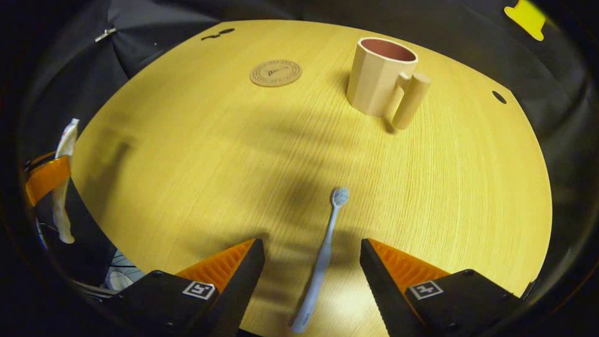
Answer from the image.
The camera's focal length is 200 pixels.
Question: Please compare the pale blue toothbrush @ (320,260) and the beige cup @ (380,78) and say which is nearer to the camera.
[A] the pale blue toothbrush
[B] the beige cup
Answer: [A] the pale blue toothbrush

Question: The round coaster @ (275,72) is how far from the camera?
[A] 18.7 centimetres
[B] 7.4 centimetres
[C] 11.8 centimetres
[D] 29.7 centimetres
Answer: [D] 29.7 centimetres

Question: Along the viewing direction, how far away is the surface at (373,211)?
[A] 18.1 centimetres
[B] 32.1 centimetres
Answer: [A] 18.1 centimetres

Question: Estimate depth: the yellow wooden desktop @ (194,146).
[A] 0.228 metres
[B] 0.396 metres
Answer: [A] 0.228 metres

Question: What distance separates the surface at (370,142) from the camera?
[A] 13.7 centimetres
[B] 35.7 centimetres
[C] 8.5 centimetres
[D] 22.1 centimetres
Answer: [D] 22.1 centimetres

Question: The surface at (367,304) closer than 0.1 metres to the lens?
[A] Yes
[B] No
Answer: [B] No

